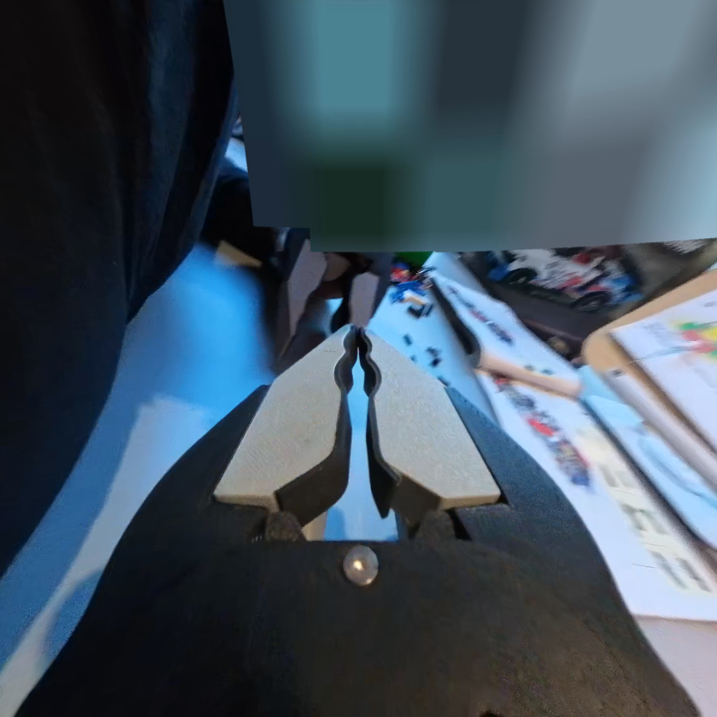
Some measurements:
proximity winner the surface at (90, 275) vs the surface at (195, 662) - the surface at (195, 662)
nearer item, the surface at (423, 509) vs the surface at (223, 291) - the surface at (423, 509)
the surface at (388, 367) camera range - 105 mm
